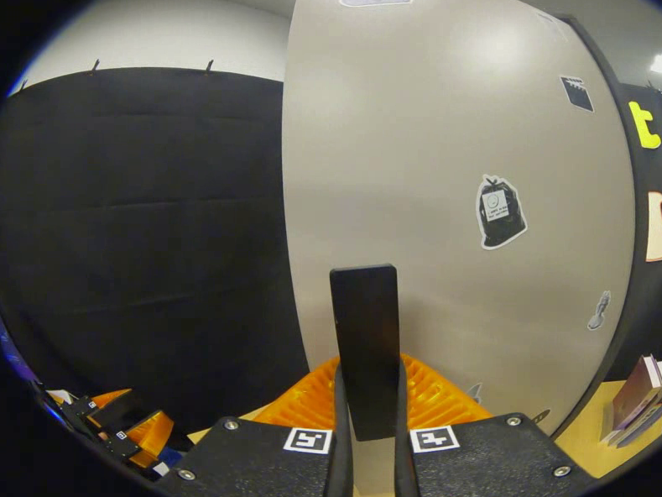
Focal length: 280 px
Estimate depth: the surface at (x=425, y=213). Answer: Close to 0.142m.
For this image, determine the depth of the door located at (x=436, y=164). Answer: It's roughly 0.136m from the lens.
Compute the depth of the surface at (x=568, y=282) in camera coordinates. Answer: I'd say 0.108m.
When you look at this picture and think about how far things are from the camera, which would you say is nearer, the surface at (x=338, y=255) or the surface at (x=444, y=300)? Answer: The surface at (x=444, y=300) is closer.
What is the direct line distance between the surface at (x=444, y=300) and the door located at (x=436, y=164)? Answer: 0.090m
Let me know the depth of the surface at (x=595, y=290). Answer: Estimated at 0.100m.
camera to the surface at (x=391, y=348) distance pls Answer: 0.119m from the camera.
